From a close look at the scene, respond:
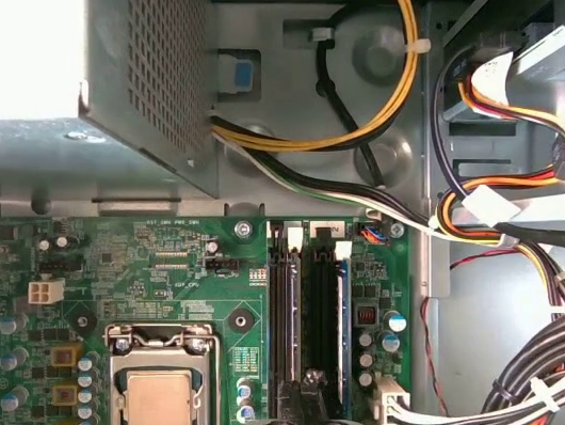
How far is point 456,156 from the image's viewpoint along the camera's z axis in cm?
20.9

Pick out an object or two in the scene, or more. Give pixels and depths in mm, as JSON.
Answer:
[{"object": "green motherboard", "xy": [170, 260], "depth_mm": 198}, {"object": "processor socket", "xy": [157, 398], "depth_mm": 189}, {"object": "power supply", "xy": [62, 67], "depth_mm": 59}]

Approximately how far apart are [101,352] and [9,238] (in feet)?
0.23

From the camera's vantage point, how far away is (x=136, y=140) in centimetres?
8.3

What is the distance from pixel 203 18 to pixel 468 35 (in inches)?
4.37

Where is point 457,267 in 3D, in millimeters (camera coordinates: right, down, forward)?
(89, 28, 215)

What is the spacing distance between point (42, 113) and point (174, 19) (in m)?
0.07

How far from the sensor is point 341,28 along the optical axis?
215mm

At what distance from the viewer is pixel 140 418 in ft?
0.62

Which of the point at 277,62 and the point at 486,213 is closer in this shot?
the point at 486,213

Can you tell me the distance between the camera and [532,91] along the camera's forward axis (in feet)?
0.53

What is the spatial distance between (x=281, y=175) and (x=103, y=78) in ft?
0.43

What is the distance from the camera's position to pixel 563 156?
0.436ft

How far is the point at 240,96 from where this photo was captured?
213 mm

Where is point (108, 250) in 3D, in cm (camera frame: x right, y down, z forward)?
(-8.3, 1.8, 19.8)

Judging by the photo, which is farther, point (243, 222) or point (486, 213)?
point (243, 222)

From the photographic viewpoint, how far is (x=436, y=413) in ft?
0.67

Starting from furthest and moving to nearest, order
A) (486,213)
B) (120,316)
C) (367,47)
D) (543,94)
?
1. (367,47)
2. (120,316)
3. (543,94)
4. (486,213)
